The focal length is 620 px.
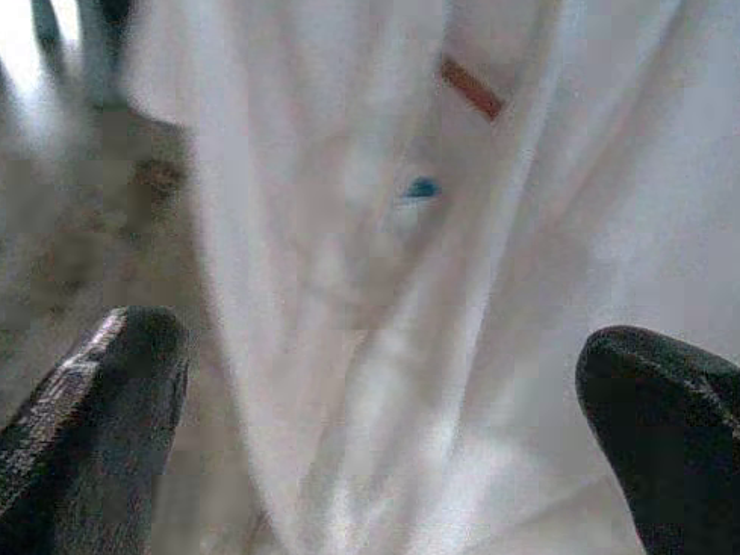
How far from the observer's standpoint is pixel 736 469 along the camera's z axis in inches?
2.65

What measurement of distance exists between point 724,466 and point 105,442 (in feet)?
0.225

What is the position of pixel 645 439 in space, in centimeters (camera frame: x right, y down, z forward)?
(3.8, 2.2, 8.5)

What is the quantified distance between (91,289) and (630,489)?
38.75 inches

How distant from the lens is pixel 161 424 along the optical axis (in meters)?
0.087

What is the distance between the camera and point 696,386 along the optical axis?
74 mm

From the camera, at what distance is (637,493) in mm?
87

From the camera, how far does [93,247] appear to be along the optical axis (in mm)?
1009

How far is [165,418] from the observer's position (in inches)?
3.50

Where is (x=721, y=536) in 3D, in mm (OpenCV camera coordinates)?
(40, 29, 70)

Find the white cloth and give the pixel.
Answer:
[466, 291]

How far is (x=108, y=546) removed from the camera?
0.221 ft

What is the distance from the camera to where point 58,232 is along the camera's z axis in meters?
1.020
